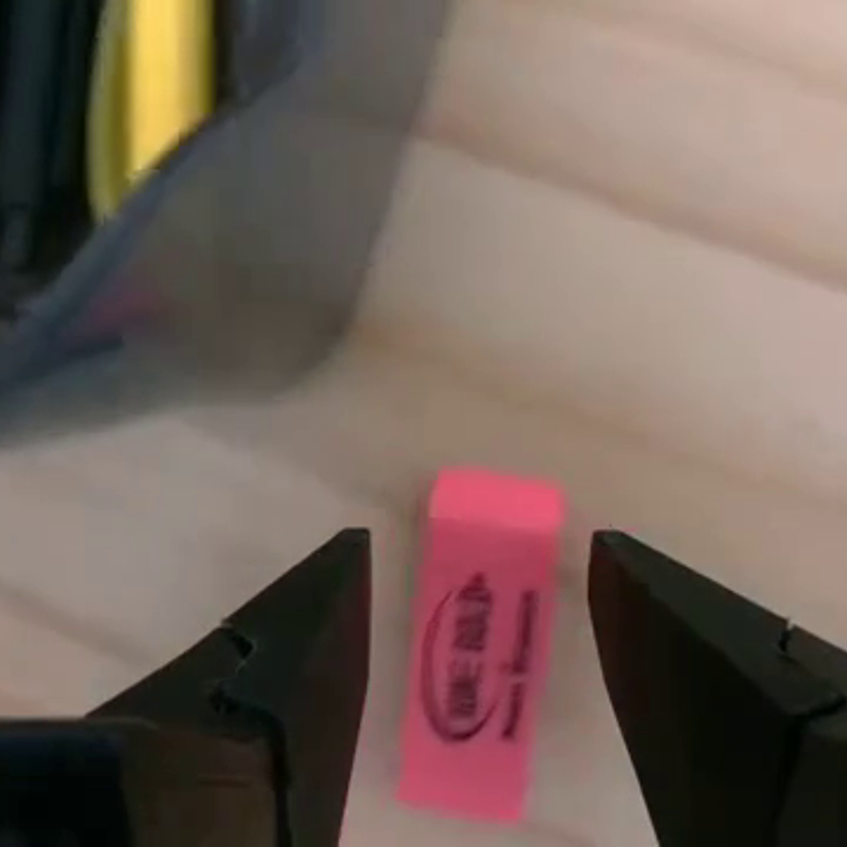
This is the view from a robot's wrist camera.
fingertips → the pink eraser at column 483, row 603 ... 0.6 cm.
